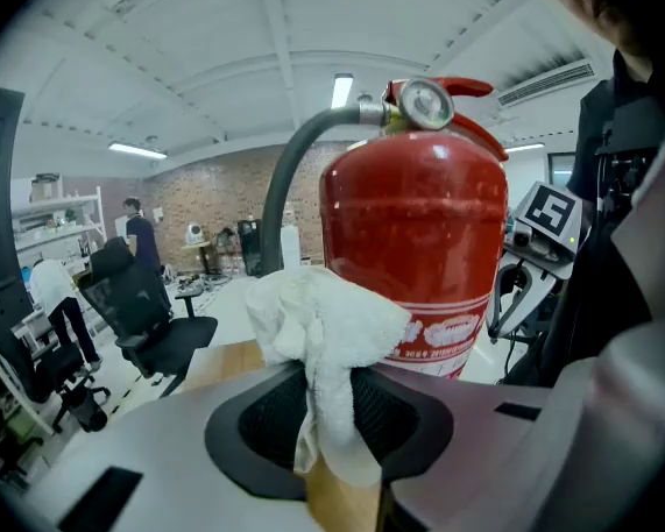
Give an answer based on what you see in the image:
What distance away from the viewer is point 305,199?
10.268ft

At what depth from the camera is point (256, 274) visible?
2.973m

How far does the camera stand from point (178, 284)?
8.479ft

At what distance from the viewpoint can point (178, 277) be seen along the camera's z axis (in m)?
2.880

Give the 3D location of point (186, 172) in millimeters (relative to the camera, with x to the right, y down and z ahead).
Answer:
(-2823, -1848, 2590)

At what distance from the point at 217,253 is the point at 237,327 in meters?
1.950

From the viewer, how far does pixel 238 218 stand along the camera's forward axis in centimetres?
300.9

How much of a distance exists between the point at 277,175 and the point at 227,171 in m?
3.680

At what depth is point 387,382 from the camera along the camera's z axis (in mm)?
67

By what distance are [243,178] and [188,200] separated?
1.249 meters

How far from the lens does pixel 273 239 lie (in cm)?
11.7

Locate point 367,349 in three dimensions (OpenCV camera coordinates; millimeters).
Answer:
(17, 41, 81)

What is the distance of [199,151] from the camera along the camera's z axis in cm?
251.7

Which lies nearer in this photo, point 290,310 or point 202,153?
point 290,310

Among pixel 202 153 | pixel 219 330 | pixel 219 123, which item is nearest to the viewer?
pixel 219 330

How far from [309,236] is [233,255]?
145.4 cm

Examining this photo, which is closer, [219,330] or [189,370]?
[189,370]

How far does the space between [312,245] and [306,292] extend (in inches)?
130.81

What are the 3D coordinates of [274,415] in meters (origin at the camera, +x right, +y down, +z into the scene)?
(-0.025, 0.067, 0.062)

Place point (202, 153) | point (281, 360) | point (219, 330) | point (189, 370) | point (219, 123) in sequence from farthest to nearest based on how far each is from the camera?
point (202, 153) → point (219, 123) → point (219, 330) → point (189, 370) → point (281, 360)

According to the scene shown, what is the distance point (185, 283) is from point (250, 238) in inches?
59.26

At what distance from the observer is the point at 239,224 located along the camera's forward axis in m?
2.751

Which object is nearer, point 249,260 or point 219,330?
point 219,330
